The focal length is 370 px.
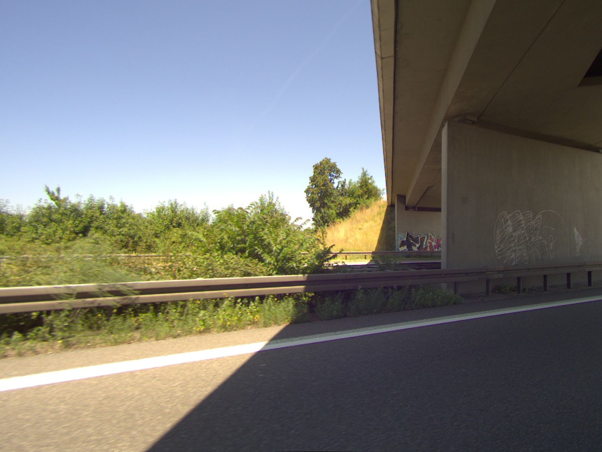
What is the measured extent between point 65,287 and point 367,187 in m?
50.1

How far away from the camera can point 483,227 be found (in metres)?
10.3

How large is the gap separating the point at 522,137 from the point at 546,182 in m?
1.86

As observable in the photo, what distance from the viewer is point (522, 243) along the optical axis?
11.2m

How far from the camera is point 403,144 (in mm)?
18080

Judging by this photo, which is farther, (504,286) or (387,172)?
(387,172)

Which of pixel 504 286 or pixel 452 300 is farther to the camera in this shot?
pixel 504 286

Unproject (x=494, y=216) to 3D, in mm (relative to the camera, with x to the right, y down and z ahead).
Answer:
(5670, -262, 10593)

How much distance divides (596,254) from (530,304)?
8.92 meters

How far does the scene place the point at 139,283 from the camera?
5.33m

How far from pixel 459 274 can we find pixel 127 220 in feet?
84.8

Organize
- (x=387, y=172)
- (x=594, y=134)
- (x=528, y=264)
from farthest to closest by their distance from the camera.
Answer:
(x=387, y=172) → (x=594, y=134) → (x=528, y=264)

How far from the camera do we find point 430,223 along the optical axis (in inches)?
1541

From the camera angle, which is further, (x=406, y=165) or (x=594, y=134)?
(x=406, y=165)

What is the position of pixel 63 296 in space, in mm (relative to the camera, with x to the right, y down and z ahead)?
(-2997, 858, 4821)

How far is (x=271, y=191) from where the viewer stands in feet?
122

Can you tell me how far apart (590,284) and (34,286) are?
12980mm

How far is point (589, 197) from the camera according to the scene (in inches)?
523

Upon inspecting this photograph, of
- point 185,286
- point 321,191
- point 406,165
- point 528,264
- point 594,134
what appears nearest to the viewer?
point 185,286

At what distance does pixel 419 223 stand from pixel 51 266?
119 feet

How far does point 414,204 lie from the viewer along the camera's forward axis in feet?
126

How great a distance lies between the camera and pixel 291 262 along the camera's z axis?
6501mm

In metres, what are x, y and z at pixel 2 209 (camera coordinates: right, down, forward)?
(-21.38, -1.10, 27.68)
